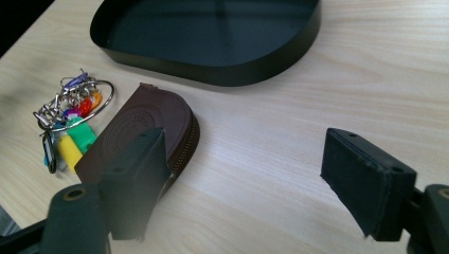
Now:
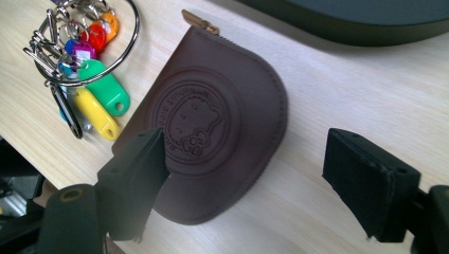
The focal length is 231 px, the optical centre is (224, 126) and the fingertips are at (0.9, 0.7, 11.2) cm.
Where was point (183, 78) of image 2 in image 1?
[130, 111]
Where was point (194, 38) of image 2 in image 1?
[140, 90]
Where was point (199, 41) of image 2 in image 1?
[143, 92]
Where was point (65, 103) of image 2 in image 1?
[50, 147]
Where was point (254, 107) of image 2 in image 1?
[169, 118]
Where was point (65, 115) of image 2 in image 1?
[47, 157]
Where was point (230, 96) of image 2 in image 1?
[156, 115]
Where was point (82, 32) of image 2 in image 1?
[75, 104]
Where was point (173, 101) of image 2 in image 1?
[121, 124]
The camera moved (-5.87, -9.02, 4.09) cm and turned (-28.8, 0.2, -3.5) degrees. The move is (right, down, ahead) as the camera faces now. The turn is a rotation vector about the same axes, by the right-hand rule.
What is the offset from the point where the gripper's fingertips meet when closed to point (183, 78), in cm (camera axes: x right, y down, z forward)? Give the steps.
Match in image 1: (130, 111)
Lens distortion: small
With the camera's turn undone = (130, 111) rotated by (28.8, -0.2, 3.5) degrees = (116, -29)
Shift in y = -29 - 78 = -107 px
Pixels from centre = -29 - 126 = -155 px
Depth = (focal length * move down - pixels from centre * move ahead) / shift = (231 * (-9.02) - (-155) * 4.09) / (-107) = (-2083.62 - (-633.95)) / (-107) = -1449.67 / (-107) = 13.5 cm
Right of the camera = (x - centre x) * depth / focal length = (183 - 224) * 13.5 / 231 = -2.4 cm
Down from the camera = (y - centre y) * depth / focal length = (78 - 126) * 13.5 / 231 = -2.8 cm
Offset = (right, down, depth) - fingertips = (-2.4, -2.8, 13.5) - (0.9, 0.7, 11.2) = (-3.3, -3.5, 2.3) cm
Between the fingers? no
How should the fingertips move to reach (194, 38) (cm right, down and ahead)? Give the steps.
Match in image 1: (140, 90)
Lens distortion: small
With the camera's turn undone = (140, 90) rotated by (28.8, -0.2, 3.5) degrees = (125, -60)
Shift in y = -60 - 38 = -98 px
Pixels from centre = -60 - 126 = -186 px
Depth = (focal length * move down - pixels from centre * move ahead) / shift = (231 * (-9.02) - (-186) * 4.09) / (-98) = (-2083.62 - (-760.74)) / (-98) = -1322.88 / (-98) = 13.5 cm
Right of the camera = (x - centre x) * depth / focal length = (194 - 224) * 13.5 / 231 = -1.8 cm
Down from the camera = (y - centre y) * depth / focal length = (38 - 126) * 13.5 / 231 = -5.1 cm
Offset = (right, down, depth) - fingertips = (-1.8, -5.1, 13.5) - (0.9, 0.7, 11.2) = (-2.7, -5.8, 2.3) cm
Between the fingers? no
